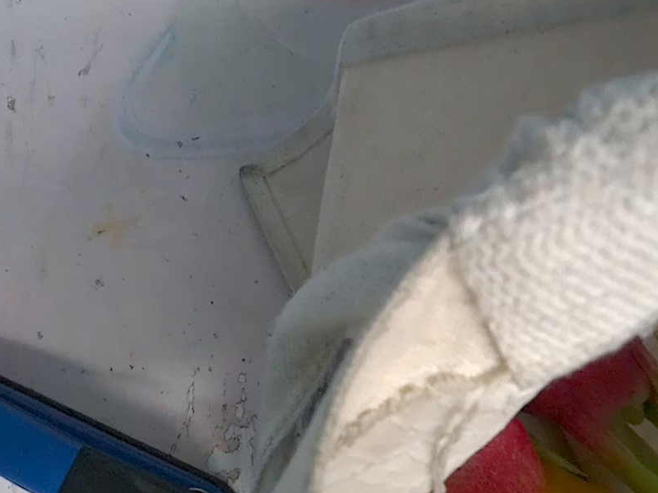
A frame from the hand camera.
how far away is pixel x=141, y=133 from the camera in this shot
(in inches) 11.8 in
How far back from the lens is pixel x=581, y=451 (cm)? 22.2 cm
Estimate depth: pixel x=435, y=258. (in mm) 66 mm
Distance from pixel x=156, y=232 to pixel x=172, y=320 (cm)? 4.6 cm
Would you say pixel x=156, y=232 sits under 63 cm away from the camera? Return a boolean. true
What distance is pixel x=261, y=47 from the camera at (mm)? 326 mm
